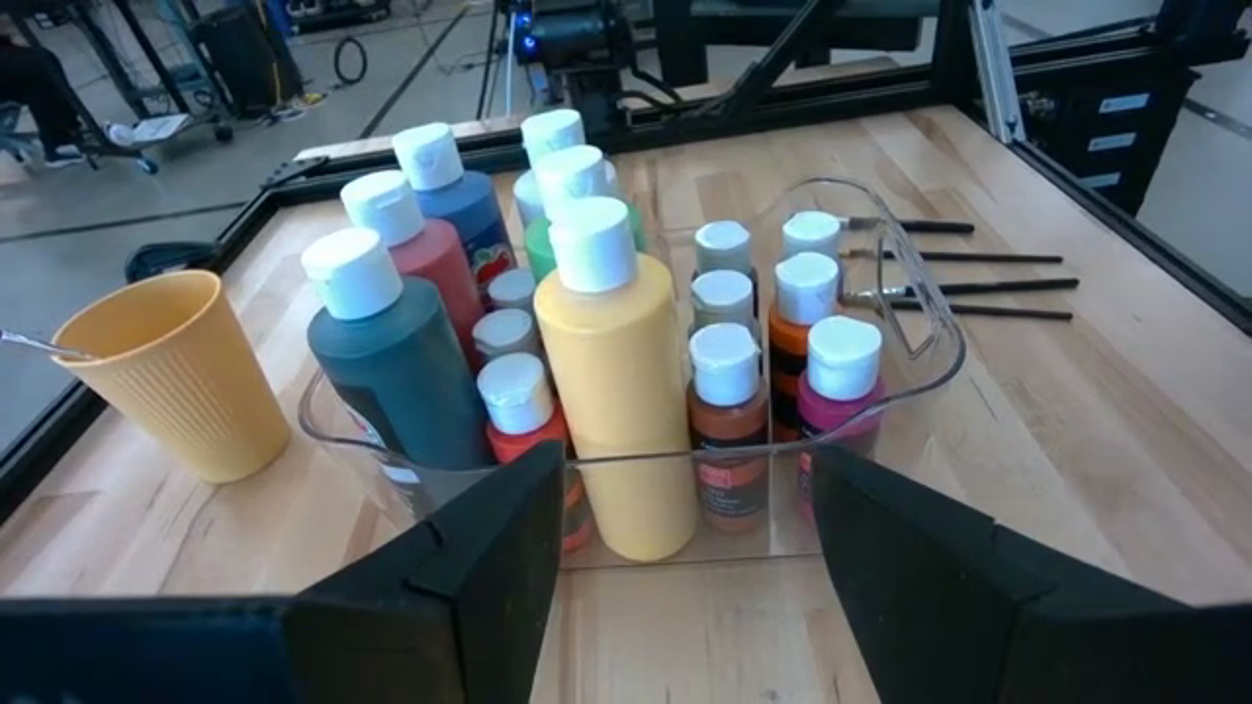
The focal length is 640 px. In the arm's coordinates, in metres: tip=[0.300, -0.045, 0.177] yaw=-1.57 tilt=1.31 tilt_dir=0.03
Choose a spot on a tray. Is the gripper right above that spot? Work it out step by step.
Tray: pixel (405, 482)
Spot straight below the gripper: below the image
Gap right in the image ≈ -0.108 m
Gap up in the image ≈ 0.091 m
Image right, in the arm's axes = (cos(yaw), sin(yaw)) = (cos(-1.57), sin(-1.57)) = (0.001, -1.000)
Image up, in the arm's axes = (-sin(yaw), cos(yaw)) = (1.000, 0.001)
Move = gap right · image right + gap up · image up = -0.108 · (0.001, -1.000) + 0.091 · (1.000, 0.001) = (0.091, 0.108) m
Target = tip + move = (0.300, -0.045) + (0.091, 0.108) = (0.391, 0.063) m
Length of the move = √(0.091² + 0.108²) = 0.141 m
Lined up (within 0.02 m)? 0.141 ≥ 0.02, so no
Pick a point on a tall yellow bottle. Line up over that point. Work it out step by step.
Tall yellow bottle: pixel (607, 313)
Spot straight below the gripper: below the image
Gap right in the image ≈ -0.022 m
Gap up in the image ≈ 0.098 m
Image right, in the arm's axes = (cos(yaw), sin(yaw)) = (cos(-1.57), sin(-1.57)) = (0.001, -1.000)
Image up, in the arm's axes = (-sin(yaw), cos(yaw)) = (1.000, 0.001)
Move = gap right · image right + gap up · image up = -0.022 · (0.001, -1.000) + 0.098 · (1.000, 0.001) = (0.098, 0.022) m
Target = tip + move = (0.300, -0.045) + (0.098, 0.022) = (0.398, -0.023) m
Length of the move = √(0.098² + 0.022²) = 0.100 m
Lined up to begin with (within 0.02 m)? 0.100 ≥ 0.02, so no
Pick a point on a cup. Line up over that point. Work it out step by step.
Cup: pixel (171, 370)
Spot straight below the gripper: below the image
Gap right in the image ≈ -0.248 m
Gap up in the image ≈ 0.170 m
Image right, in the arm's axes = (cos(yaw), sin(yaw)) = (cos(-1.57), sin(-1.57)) = (0.001, -1.000)
Image up, in the arm's axes = (-sin(yaw), cos(yaw)) = (1.000, 0.001)
Move = gap right · image right + gap up · image up = -0.248 · (0.001, -1.000) + 0.170 · (1.000, 0.001) = (0.170, 0.248) m
Target = tip + move = (0.300, -0.045) + (0.170, 0.248) = (0.470, 0.203) m
Length of the move = √(0.170² + 0.248²) = 0.301 m
Lined up to begin with (within 0.02 m)? 0.301 ≥ 0.02, so no
